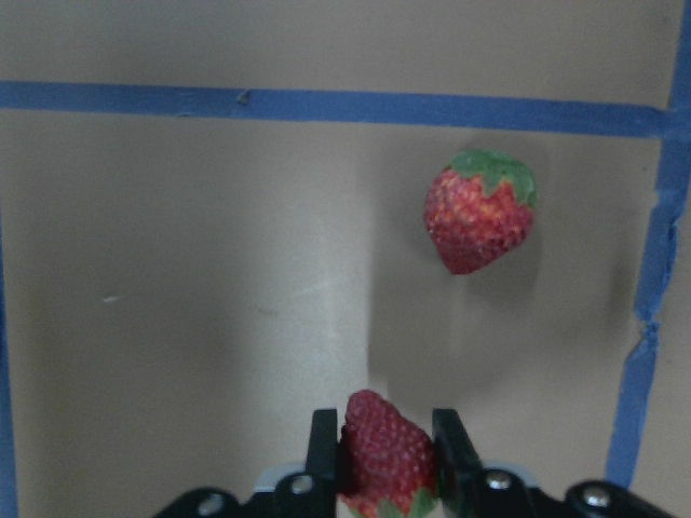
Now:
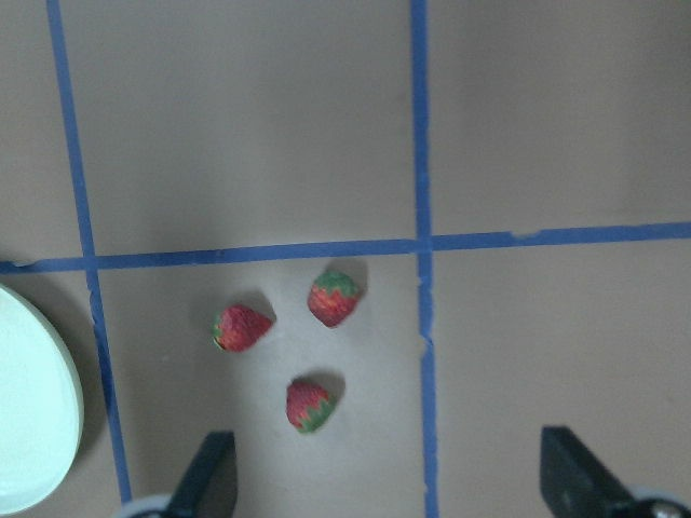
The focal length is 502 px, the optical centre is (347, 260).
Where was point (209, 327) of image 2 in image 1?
[203, 248]
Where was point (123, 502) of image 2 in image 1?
out of view
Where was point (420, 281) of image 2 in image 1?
[658, 199]
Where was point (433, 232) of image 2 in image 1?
out of view
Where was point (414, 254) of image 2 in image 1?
[657, 139]
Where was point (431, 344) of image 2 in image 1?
[654, 334]
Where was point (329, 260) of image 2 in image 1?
[474, 134]
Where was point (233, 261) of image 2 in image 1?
[268, 117]
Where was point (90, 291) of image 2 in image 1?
out of view
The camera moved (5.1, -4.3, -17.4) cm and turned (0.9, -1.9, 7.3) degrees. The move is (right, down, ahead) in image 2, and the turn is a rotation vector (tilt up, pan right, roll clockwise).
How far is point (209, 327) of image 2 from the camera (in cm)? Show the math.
In image 1: (203, 248)
Lens distortion: small
With the camera's turn undone = (203, 248) rotated by (-0.9, 1.9, -7.3) degrees = (221, 273)
Disparity in y = 273 - 327 = -54 px
Pixels from centre = 273 - 260 = 13 px
Depth = (focal length · move down - pixels from centre · move ahead) / disparity = (502 · (-4.3) - 13 · (-17.4)) / (-54) = (-2158.6 - (-226.2)) / (-54) = -1932.4 / (-54) = 35.8 cm
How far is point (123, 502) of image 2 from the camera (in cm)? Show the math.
In image 1: out of view, so can't triangulate
Depth ≈ 39.5 cm
